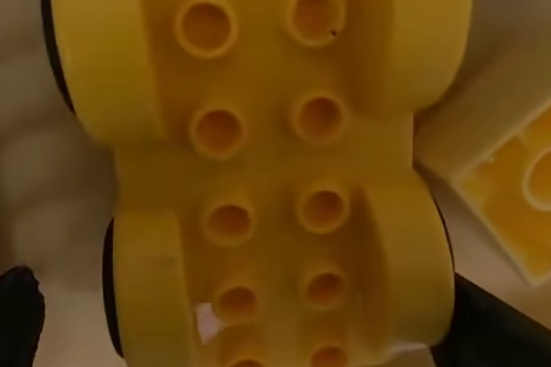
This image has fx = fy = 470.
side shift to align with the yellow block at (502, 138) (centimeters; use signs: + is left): -4.8
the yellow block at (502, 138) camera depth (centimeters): 8.2
